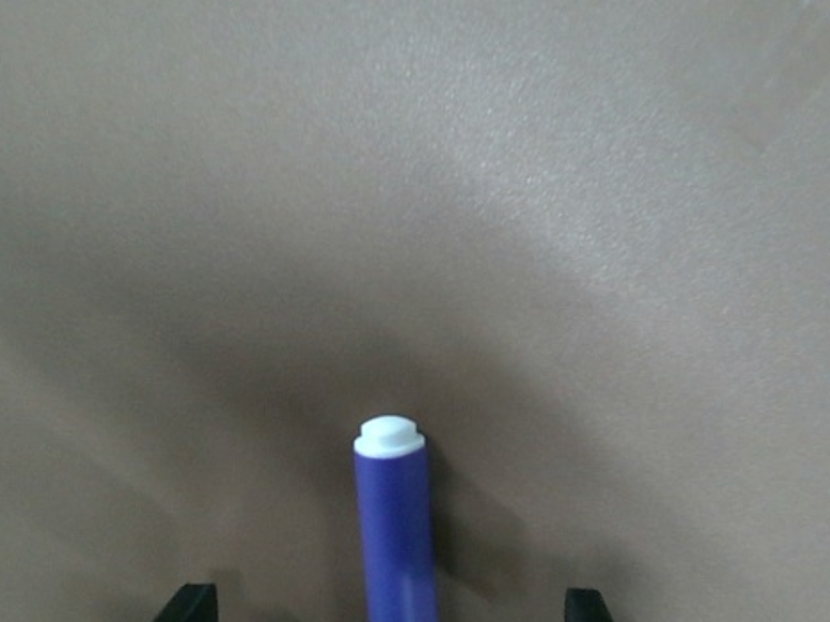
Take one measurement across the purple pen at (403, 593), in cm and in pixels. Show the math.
Physical size ≈ 1.5 cm
Edge pixels: (365, 596), (435, 592)
Size in the image = sqrt((435 - 365)^2 + (596 - 592)^2) = 70 px
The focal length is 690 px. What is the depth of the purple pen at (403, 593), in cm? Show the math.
Depth = focal length * physical size / size in the image = 690 * 1.5 / 70 = 14.8 cm
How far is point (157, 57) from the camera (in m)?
0.142
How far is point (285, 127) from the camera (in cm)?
14.4
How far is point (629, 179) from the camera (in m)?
0.144
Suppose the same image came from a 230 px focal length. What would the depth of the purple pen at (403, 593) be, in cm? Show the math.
Depth = focal length * physical size / size in the image = 230 * 1.5 / 70 = 4.9 cm
